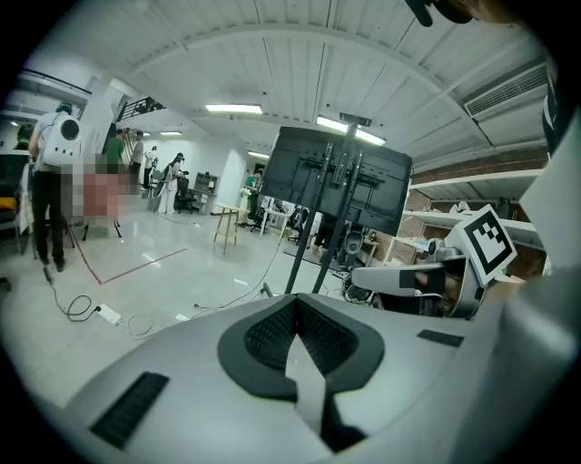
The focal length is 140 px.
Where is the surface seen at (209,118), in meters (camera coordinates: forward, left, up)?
(2.586, 2.081, 2.800)

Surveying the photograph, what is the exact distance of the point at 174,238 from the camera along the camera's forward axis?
1812mm

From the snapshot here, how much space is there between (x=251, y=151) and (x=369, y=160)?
4691mm

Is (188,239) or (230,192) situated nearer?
(188,239)

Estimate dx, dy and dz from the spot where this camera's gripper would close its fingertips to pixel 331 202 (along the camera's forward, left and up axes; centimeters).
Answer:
(85.9, -28.3, 24.6)

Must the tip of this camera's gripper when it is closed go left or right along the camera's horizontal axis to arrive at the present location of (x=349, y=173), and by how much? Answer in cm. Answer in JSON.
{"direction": "right", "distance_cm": 41.0}

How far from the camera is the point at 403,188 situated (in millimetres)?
887

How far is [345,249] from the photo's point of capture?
2.741 metres

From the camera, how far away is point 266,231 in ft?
13.849

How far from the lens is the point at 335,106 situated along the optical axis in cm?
181.5

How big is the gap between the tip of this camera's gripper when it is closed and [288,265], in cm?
229.9

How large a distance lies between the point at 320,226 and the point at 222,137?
4.385 metres

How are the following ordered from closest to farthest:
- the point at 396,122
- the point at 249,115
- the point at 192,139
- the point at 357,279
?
the point at 357,279 < the point at 396,122 < the point at 249,115 < the point at 192,139

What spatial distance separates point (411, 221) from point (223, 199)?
534.7cm

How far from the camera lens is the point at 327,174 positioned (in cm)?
96.7

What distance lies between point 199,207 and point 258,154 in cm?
271.6

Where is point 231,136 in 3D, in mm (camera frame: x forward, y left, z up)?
(3874, 2036, 3113)

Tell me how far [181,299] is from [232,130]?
4676 millimetres

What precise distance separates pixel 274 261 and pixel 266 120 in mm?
2991

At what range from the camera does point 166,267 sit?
113.9cm

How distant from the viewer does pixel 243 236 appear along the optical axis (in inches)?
121.98

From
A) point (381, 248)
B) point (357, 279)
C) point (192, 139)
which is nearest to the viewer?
point (357, 279)

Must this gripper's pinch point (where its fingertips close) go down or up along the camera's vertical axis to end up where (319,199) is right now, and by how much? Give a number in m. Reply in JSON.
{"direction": "up", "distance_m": 0.256}

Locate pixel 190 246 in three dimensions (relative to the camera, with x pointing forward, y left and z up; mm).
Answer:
(1764, 1511, -270)

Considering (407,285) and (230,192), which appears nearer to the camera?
(407,285)

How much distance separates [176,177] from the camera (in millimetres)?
2818

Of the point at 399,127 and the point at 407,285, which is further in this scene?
the point at 399,127
